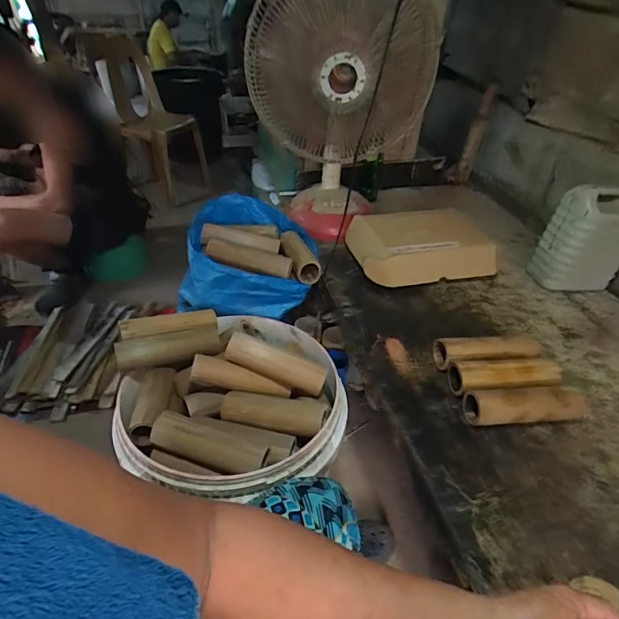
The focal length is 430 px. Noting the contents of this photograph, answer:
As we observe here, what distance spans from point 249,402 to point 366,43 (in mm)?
728

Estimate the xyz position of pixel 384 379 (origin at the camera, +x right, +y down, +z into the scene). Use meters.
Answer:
(0.129, 0.121, 0.741)

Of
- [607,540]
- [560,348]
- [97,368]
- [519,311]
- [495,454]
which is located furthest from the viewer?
[97,368]

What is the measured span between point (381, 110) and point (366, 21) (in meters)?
0.187

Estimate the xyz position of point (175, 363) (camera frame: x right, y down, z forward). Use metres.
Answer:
(-0.247, 0.100, 0.794)

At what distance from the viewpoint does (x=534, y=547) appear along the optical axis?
20.92 inches

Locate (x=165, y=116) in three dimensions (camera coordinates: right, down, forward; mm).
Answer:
(-763, -1020, 2279)

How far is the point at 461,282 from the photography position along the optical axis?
0.991 m

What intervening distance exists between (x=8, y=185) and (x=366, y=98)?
205.3 cm

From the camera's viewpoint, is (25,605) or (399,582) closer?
(25,605)

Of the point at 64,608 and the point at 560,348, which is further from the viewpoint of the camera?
the point at 560,348

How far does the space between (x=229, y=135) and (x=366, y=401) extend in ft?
6.388

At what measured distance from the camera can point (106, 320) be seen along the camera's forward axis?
159.6 cm

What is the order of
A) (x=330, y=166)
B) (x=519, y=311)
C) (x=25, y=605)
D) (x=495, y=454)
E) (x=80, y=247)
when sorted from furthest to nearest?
(x=80, y=247), (x=330, y=166), (x=519, y=311), (x=495, y=454), (x=25, y=605)

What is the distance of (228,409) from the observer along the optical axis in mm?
741

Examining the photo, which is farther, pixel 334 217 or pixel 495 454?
pixel 334 217

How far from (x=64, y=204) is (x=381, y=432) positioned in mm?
1337

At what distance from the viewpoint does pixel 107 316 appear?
1.610 meters

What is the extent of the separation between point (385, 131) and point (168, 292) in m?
1.074

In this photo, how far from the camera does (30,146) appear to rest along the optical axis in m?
1.518

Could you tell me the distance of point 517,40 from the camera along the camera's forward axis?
138.0cm

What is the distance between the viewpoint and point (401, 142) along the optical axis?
1333 mm

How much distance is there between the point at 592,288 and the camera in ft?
3.305
